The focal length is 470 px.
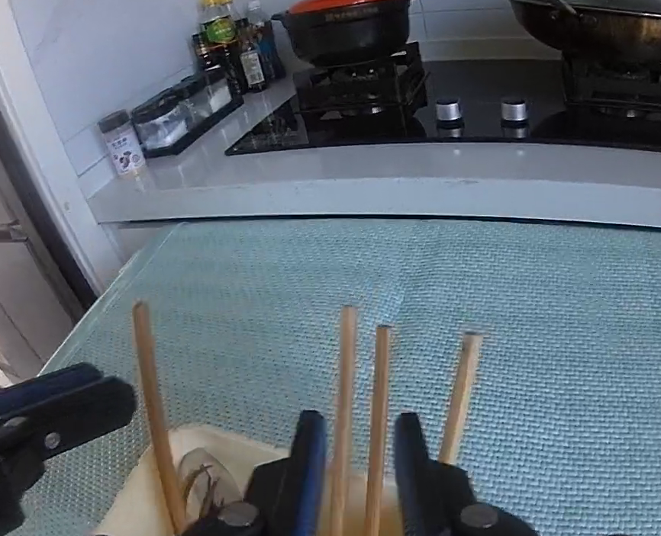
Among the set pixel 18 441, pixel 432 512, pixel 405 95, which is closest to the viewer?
pixel 432 512

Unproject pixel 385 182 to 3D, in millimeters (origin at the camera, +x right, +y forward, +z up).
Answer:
(61, 512, 95)

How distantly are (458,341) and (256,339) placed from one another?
7.25 inches

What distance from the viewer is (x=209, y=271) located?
1.792 ft

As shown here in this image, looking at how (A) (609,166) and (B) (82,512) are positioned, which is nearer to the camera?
(B) (82,512)

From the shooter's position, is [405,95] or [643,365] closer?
[643,365]

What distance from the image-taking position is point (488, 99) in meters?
0.632

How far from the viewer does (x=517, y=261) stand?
1.412 feet

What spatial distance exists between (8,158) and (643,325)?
86.8 centimetres

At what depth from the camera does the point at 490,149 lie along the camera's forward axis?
1.695ft

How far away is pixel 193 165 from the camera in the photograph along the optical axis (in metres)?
0.689

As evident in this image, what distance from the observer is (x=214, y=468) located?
20.9cm

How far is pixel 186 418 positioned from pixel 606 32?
0.637 metres

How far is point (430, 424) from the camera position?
0.319m

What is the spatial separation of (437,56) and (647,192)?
0.639 metres

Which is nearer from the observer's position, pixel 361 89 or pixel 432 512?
pixel 432 512

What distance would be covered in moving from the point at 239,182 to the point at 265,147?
0.098m

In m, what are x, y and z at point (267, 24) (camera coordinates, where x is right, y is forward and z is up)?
(-0.147, 0.955, 0.552)

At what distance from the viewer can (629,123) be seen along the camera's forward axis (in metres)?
0.510

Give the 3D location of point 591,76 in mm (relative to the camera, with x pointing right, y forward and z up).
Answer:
(363, 550, 279)

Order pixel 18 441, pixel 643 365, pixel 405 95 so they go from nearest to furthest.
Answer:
pixel 18 441 < pixel 643 365 < pixel 405 95

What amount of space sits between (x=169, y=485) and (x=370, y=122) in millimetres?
564

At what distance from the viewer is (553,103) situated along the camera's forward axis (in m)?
0.593
